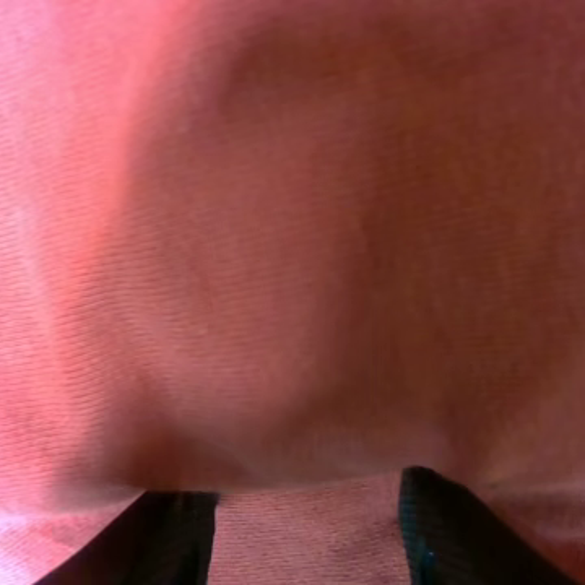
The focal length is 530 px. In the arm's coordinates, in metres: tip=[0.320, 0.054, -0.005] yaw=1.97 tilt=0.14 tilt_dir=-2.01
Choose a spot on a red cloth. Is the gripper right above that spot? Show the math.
Red cloth: pixel (312, 244)
Where the gripper would land: (306, 484)
Offset right in the image ≈ 0.002 m
Offset up in the image ≈ 0.045 m
Image right, in the arm's axes = (cos(yaw), sin(yaw)) = (cos(1.97), sin(1.97)) = (-0.389, 0.921)
Image up, in the arm's axes = (-sin(yaw), cos(yaw)) = (-0.921, -0.389)
Move = offset right × image right + offset up × image up = 0.002 × (-0.389, 0.921) + 0.045 × (-0.921, -0.389) = (-0.042, -0.016) m
Target = tip + move = (0.320, 0.054) + (-0.042, -0.016) = (0.278, 0.038) m
Distance to move = √((-0.042)² + (-0.016)²) = 0.045 m
Lined up (within 0.02 m)? 0.045 ≥ 0.02, so no
